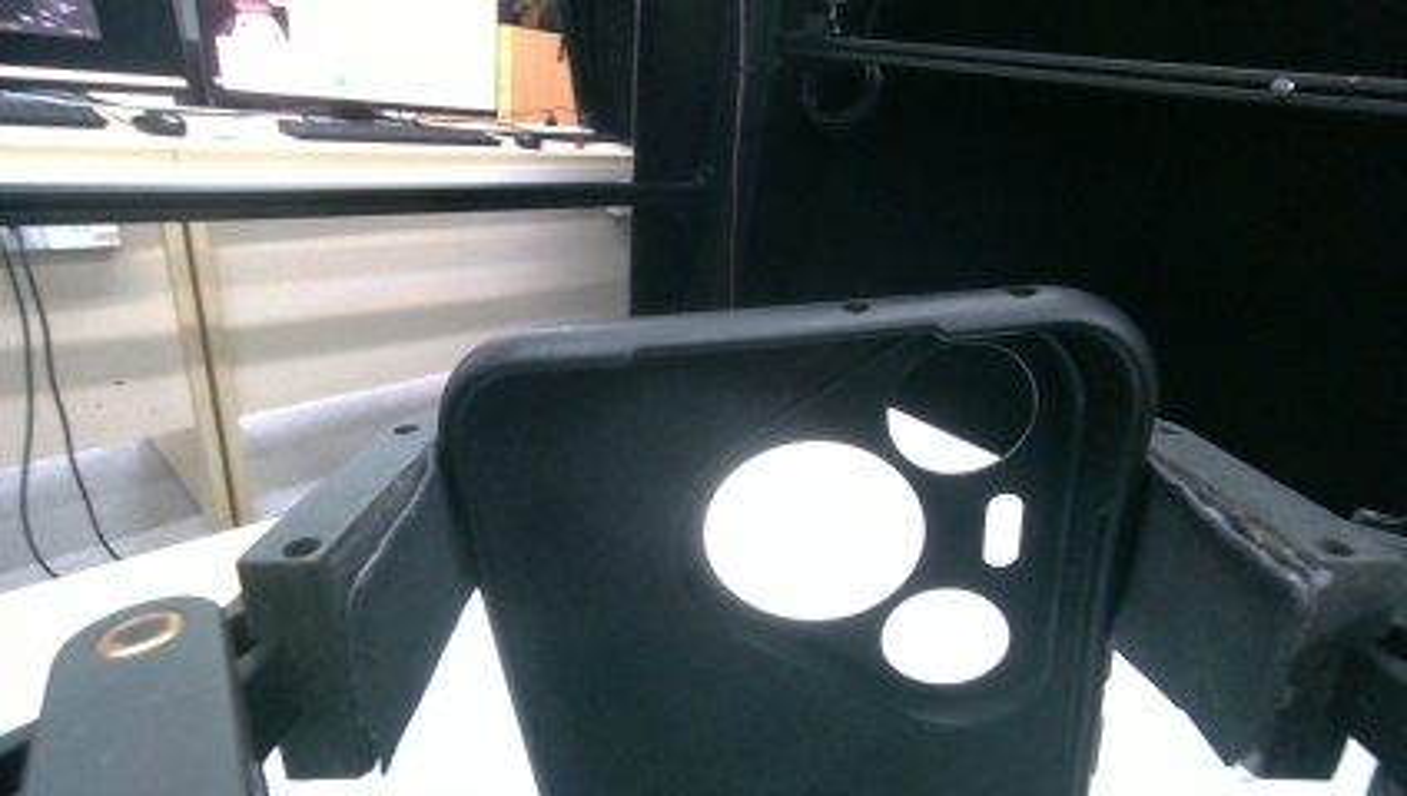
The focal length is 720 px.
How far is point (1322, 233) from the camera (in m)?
1.008
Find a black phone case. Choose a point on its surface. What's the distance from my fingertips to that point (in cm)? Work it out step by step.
Where the fingertips would meet: pixel (770, 439), depth ≈ 11.2 cm
Black phone case: pixel (691, 694), depth ≈ 9.2 cm
Ahead = object depth - fingertip depth = 9.2 - 11.2 = -2.0 cm
Right of the fingertips ≈ -1.2 cm
Down from the fingertips ≈ 3.2 cm
Total distance = √(ahead² + right² + down²) = √((-2.0)² + (-1.2)² + 3.2²) = 4.0 cm
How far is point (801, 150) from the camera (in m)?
1.595
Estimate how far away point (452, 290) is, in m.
1.633
